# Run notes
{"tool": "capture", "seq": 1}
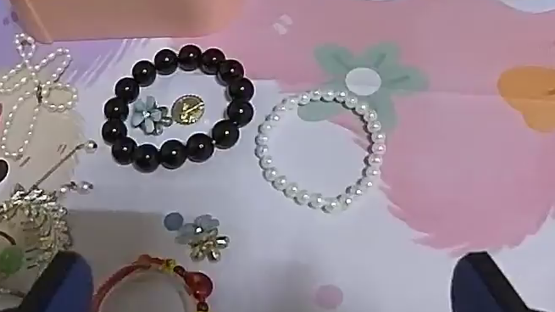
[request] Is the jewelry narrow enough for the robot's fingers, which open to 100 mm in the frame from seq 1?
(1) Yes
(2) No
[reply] (1) Yes
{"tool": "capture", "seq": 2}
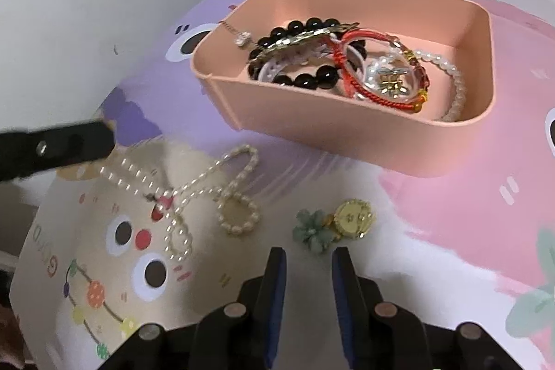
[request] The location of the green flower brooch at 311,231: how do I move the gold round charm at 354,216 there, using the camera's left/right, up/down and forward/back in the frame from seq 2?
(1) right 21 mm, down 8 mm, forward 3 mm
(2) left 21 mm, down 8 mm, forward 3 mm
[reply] (2) left 21 mm, down 8 mm, forward 3 mm
